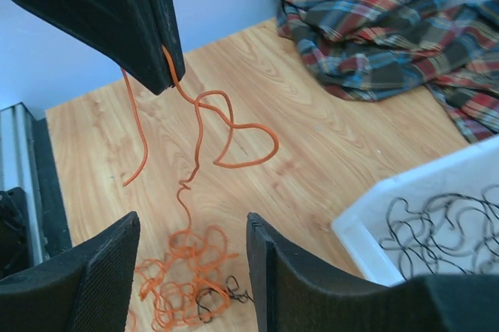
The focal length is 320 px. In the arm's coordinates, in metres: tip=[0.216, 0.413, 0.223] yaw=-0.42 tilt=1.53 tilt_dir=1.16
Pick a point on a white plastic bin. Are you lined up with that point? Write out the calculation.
White plastic bin: at (489, 163)
Going straight down, the gripper lands at: (230, 330)
Error right in the picture ≈ 0.262 m
Error up in the picture ≈ 0.127 m
Picture right, in the arm's axes = (cos(yaw), sin(yaw)) = (cos(-0.42), sin(-0.42)) = (0.913, -0.408)
Picture up, in the arm's axes = (-sin(yaw), cos(yaw)) = (0.408, 0.913)
Move = error right × picture right + error up × picture up = 0.262 × (0.913, -0.408) + 0.127 × (0.408, 0.913) = (0.291, 0.009) m
Goal = tip + move = (0.216, 0.413) + (0.291, 0.009) = (0.507, 0.422) m
Length of the move = √(0.291² + 0.009²) = 0.291 m
Lined up (within 0.02 m)? 0.291 ≥ 0.02, so no
